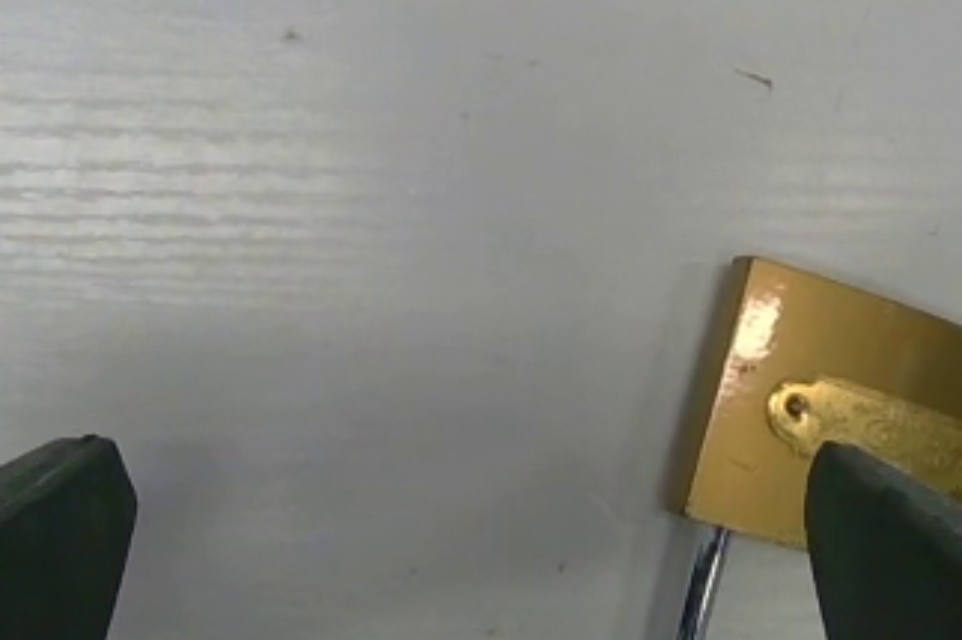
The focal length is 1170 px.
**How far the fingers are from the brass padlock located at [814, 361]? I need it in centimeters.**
9.2

